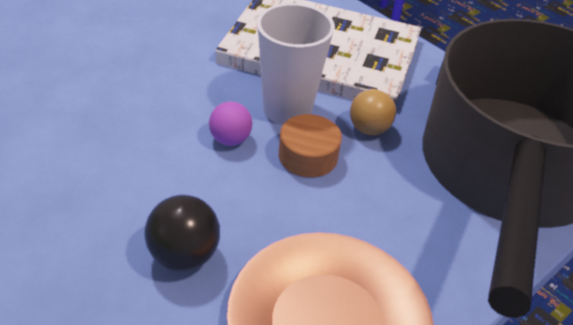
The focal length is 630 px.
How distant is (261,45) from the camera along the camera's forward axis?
550 millimetres

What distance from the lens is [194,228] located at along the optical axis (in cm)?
44.7

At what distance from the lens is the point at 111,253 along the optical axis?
48.8 centimetres

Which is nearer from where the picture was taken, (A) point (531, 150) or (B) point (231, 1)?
(A) point (531, 150)

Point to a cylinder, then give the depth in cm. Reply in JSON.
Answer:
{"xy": [309, 145], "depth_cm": 54.7}

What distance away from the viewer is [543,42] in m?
0.597

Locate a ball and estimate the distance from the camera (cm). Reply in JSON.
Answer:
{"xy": [230, 123], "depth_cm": 55.2}

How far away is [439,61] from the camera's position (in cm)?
69.5

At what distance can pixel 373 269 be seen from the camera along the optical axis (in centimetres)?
48.4

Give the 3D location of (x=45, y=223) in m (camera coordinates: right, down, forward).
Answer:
(-0.194, 0.049, 0.503)

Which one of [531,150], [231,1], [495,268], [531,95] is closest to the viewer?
[495,268]

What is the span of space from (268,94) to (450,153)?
170 mm

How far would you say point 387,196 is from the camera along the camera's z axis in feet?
1.809

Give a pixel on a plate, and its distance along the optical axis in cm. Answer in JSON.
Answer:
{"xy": [328, 305], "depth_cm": 46.7}

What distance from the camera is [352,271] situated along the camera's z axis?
485 mm

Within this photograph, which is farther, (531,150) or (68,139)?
(68,139)

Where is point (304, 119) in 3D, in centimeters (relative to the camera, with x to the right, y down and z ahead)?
(1.6, -3.9, 57.1)

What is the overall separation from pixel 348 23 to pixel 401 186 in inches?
9.01

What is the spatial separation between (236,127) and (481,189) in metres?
0.212

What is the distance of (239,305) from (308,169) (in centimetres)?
14.8
